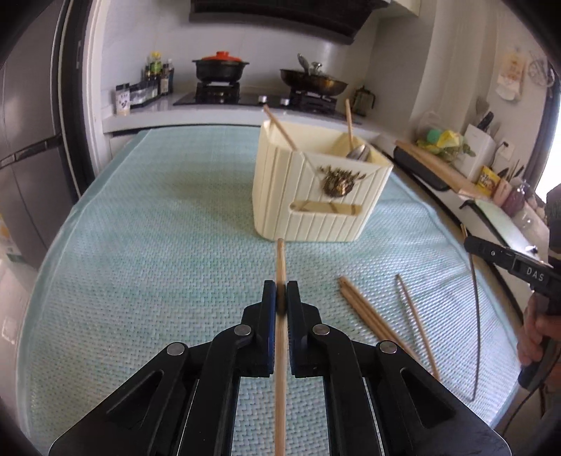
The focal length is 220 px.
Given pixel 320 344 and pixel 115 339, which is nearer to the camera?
pixel 320 344

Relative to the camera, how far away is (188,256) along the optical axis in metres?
0.24

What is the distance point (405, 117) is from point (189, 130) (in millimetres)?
944

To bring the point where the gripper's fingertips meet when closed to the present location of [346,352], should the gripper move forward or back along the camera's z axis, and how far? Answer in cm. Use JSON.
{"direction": "back", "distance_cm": 6.6}

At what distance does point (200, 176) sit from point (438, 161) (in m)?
0.76

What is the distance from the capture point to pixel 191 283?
0.706ft

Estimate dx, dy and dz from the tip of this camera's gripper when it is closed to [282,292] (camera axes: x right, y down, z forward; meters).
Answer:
(0.003, -0.001, -0.012)

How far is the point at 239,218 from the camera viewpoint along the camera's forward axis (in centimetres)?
30.7

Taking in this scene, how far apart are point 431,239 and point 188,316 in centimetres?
44.0

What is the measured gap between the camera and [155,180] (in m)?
0.35

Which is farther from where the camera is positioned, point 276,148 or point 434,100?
point 434,100

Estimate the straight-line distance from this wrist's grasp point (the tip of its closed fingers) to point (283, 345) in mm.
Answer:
36

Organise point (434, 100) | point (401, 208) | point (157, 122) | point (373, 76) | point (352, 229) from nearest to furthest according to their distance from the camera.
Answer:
point (352, 229), point (401, 208), point (157, 122), point (434, 100), point (373, 76)

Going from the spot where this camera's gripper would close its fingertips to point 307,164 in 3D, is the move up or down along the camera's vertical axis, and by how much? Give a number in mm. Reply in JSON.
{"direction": "up", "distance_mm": 103}

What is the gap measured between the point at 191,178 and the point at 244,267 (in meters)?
0.22

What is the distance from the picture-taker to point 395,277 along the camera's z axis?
0.27 metres

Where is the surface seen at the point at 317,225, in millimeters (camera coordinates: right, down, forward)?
(50, -9, 272)

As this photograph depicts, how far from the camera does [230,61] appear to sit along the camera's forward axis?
25.32 inches

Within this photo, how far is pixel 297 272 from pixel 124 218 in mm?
261

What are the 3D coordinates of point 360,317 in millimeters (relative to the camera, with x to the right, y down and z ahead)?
(91, 94, 216)

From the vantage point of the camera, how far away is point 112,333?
14.8 cm

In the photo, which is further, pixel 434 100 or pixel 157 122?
pixel 434 100

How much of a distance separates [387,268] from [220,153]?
1.359 feet

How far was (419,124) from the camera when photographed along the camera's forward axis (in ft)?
2.51

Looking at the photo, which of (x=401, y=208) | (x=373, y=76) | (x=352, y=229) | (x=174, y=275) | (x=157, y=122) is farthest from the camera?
(x=373, y=76)

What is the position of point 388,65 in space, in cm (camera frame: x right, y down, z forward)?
(60.5, -92.2, 80.9)

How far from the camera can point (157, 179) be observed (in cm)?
35.0
